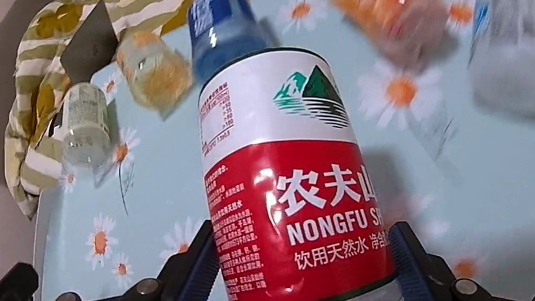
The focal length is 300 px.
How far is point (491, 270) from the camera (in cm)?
14.1
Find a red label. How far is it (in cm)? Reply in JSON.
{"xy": [296, 217], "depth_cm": 8.6}
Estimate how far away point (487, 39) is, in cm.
14.0
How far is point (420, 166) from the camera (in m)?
0.18
